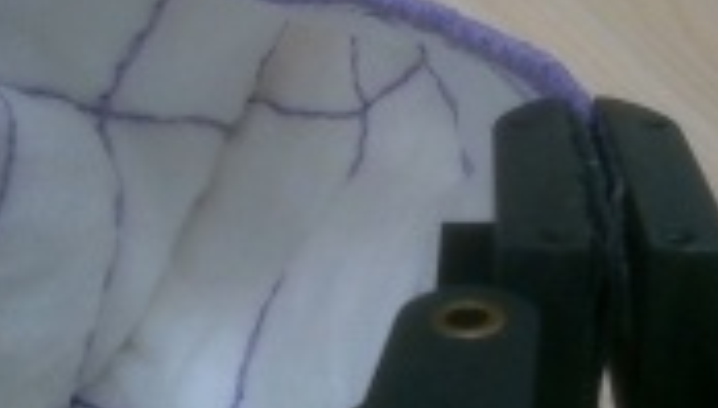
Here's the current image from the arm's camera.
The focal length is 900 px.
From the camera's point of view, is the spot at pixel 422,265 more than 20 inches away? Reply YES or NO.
NO
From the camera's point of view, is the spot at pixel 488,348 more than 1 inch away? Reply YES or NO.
YES
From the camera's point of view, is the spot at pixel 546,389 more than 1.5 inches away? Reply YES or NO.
YES
